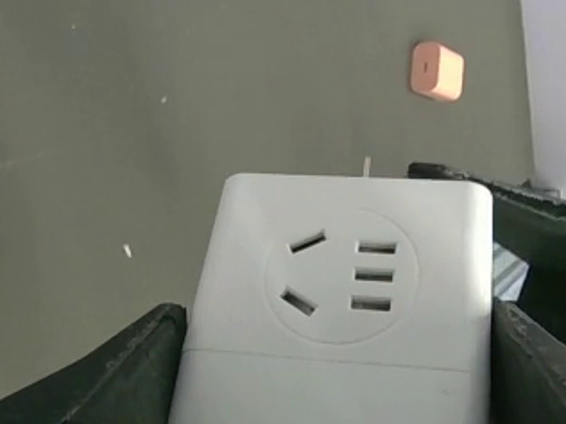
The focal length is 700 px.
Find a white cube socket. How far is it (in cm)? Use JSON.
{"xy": [332, 385], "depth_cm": 12.3}
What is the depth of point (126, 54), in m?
0.39
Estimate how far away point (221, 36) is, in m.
0.44
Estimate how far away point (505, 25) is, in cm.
74.6
